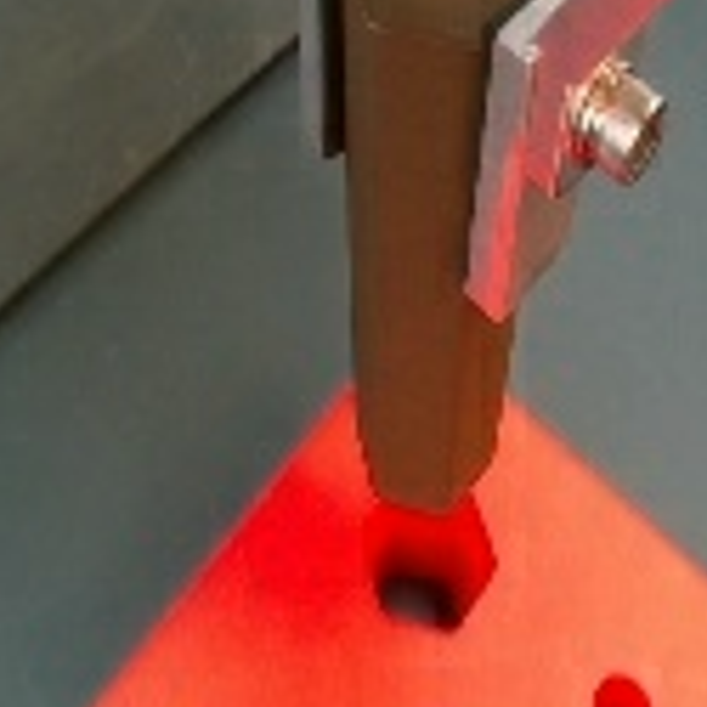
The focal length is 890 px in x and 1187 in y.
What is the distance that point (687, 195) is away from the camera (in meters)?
0.357

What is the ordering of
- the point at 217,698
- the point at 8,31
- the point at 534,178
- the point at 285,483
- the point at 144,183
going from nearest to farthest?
the point at 534,178 → the point at 217,698 → the point at 285,483 → the point at 8,31 → the point at 144,183

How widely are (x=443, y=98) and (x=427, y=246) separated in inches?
1.11

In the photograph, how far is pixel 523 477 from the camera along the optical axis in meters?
0.242

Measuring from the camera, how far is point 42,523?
28.6cm

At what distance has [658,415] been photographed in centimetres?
31.1

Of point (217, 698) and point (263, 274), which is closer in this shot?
point (217, 698)

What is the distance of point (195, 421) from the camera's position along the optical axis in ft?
0.997

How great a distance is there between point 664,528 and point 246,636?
14.8cm

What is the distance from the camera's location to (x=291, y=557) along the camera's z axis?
23.0cm

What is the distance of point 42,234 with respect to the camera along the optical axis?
324 mm

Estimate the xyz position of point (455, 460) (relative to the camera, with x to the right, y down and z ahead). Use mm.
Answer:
(21, 17, 185)

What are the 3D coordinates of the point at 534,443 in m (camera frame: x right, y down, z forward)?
(0.051, 0.019, 0.247)

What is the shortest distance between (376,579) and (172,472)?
76mm

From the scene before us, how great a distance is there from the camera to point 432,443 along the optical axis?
0.184 m

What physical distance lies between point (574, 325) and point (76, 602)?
187mm

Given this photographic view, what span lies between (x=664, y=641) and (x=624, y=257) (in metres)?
0.148

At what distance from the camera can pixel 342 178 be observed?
35.4 cm

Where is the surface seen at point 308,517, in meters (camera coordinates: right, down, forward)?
(-0.012, 0.033, 0.235)

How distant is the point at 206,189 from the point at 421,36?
0.240 metres

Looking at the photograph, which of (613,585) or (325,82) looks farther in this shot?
(613,585)

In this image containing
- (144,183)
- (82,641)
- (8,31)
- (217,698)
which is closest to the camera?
(217,698)

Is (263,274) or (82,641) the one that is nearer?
(82,641)
